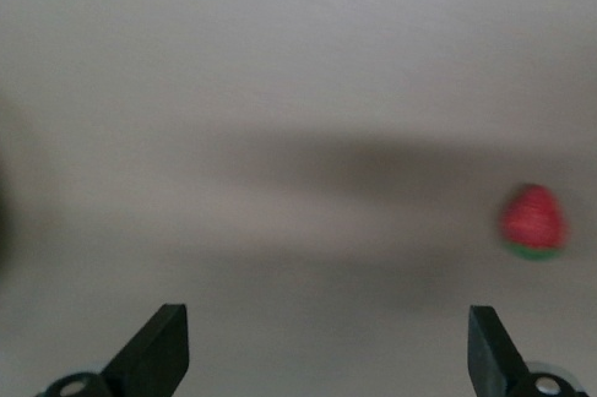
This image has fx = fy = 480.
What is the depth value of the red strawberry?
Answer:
roughly 23.8 cm
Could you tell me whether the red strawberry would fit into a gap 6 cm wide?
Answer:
yes
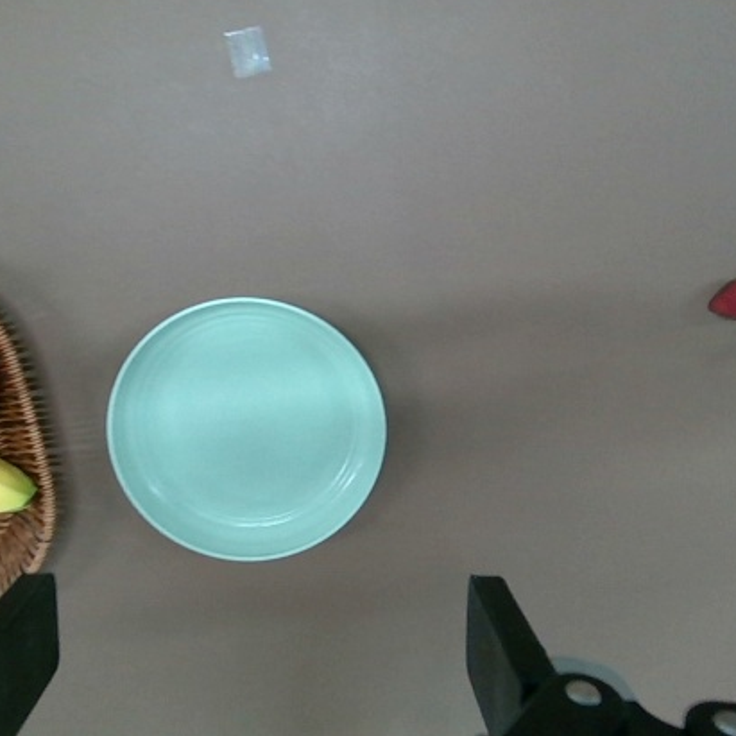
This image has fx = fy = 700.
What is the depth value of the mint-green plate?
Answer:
roughly 51.6 cm
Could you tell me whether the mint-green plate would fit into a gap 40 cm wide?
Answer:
yes
